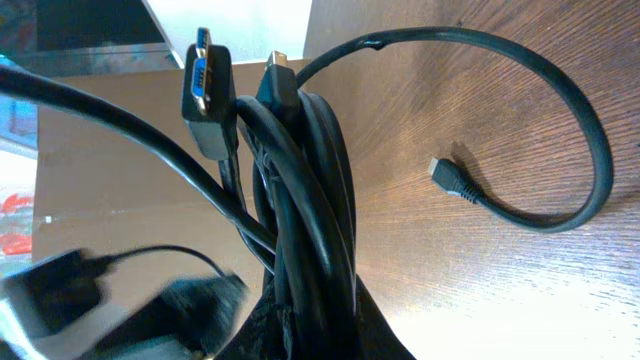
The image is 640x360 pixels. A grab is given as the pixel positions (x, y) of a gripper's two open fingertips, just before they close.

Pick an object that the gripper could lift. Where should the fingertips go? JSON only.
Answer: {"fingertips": [[449, 200], [461, 155]]}

